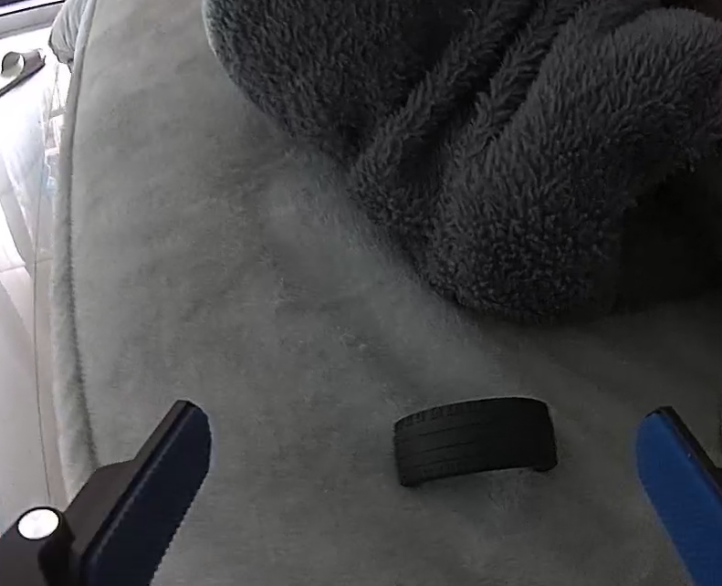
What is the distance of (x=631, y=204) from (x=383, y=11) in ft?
0.36

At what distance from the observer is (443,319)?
208mm

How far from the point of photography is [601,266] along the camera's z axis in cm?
17.7

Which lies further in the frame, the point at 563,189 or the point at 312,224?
the point at 312,224

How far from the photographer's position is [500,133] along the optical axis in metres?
0.17

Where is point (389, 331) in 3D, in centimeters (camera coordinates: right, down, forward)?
(1.0, 1.4, 20.1)

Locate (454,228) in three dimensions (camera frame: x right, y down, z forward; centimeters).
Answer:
(3.1, -2.1, 18.4)

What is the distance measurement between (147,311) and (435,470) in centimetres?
12.2

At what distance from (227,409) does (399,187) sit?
0.10m

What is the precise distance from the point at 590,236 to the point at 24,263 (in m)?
0.89

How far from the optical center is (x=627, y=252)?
7.97 inches

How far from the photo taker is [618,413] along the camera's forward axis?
0.18 metres

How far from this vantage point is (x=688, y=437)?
9.0cm

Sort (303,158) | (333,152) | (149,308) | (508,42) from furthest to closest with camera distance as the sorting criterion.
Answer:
1. (303,158)
2. (333,152)
3. (149,308)
4. (508,42)

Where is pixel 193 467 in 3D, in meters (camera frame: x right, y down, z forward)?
(-0.035, 0.036, 0.109)

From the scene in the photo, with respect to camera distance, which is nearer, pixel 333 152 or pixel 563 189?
pixel 563 189

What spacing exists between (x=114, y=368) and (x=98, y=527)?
12.6cm

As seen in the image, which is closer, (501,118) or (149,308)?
(501,118)

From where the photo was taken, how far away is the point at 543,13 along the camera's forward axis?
0.18m

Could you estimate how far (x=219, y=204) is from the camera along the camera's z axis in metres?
0.25

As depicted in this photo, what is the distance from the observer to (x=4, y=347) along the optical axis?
2.244ft

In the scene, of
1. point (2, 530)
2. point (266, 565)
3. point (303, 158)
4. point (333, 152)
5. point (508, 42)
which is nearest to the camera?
point (266, 565)

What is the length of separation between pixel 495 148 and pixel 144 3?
400mm
